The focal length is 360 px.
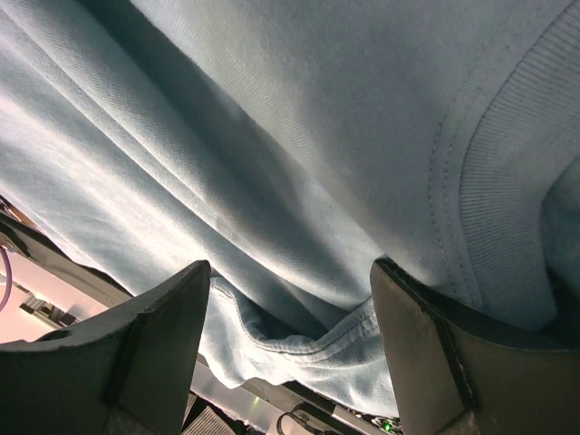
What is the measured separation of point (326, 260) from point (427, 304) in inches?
2.46

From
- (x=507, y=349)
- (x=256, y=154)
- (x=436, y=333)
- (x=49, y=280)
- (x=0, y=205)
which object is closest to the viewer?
(x=507, y=349)

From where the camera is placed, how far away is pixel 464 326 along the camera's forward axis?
0.078m

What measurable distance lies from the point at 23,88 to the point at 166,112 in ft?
0.333

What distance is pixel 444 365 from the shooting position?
7.9cm

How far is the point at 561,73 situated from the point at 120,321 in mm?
109

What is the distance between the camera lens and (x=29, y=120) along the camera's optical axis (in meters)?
0.187

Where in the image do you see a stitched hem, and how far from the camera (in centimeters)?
(306,347), 18.5 centimeters

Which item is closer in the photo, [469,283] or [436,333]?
[436,333]

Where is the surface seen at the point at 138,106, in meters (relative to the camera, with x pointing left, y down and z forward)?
(0.051, -0.038, 0.115)

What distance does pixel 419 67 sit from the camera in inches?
3.13

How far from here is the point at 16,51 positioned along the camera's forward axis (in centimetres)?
13.9

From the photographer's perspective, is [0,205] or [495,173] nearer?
[495,173]

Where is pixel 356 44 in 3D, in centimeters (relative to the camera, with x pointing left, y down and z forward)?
(-1.4, -3.9, 7.8)

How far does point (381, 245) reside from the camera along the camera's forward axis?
0.113 meters

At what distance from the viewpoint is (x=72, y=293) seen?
1.888ft

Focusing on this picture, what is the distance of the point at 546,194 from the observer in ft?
0.290

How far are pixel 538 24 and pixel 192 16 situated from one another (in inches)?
2.88
